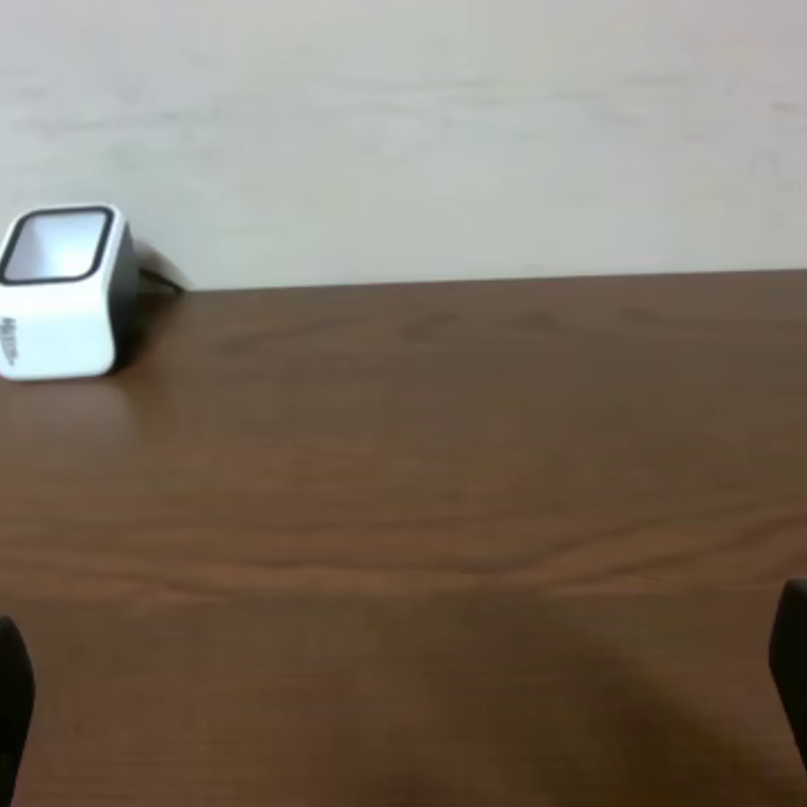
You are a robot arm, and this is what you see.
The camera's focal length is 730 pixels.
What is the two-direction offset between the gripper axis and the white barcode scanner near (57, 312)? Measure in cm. left by 21.3 cm / down by 7.2 cm
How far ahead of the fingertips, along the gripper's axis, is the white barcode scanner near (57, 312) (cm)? roughly 37.8 cm
